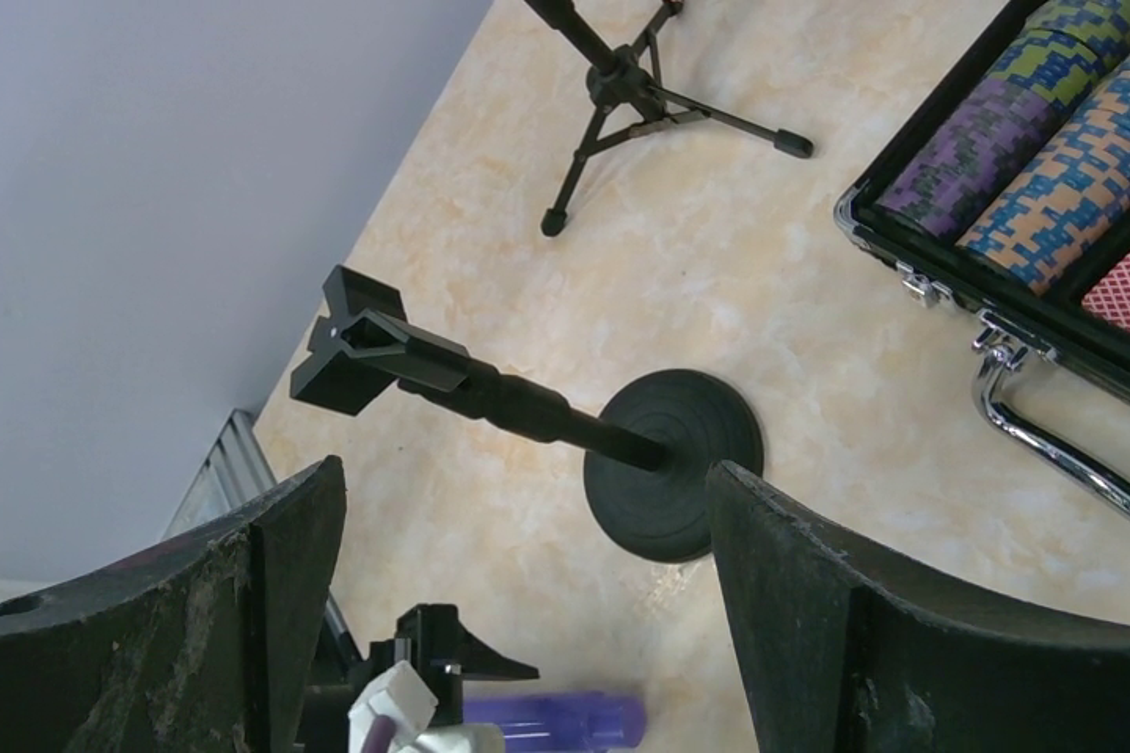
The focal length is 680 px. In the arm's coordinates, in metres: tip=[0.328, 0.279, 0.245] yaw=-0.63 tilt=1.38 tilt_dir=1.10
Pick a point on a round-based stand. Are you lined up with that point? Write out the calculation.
Round-based stand: pixel (678, 407)
Going straight down, the gripper lands at: (852, 595)
Offset right in the picture ≈ -0.070 m
Offset up in the picture ≈ 0.108 m
Picture right, in the arm's axes = (cos(yaw), sin(yaw)) = (cos(-0.63), sin(-0.63)) = (0.808, -0.589)
Picture up, in the arm's axes = (-sin(yaw), cos(yaw)) = (0.589, 0.808)
Move = offset right × picture right + offset up × picture up = -0.070 × (0.808, -0.589) + 0.108 × (0.589, 0.808) = (0.007, 0.128) m
Goal = tip + move = (0.328, 0.279) + (0.007, 0.128) = (0.335, 0.407) m
Length of the move = √(0.007² + 0.128²) = 0.128 m
Lined up (within 0.02 m)? 0.128 ≥ 0.02, so no
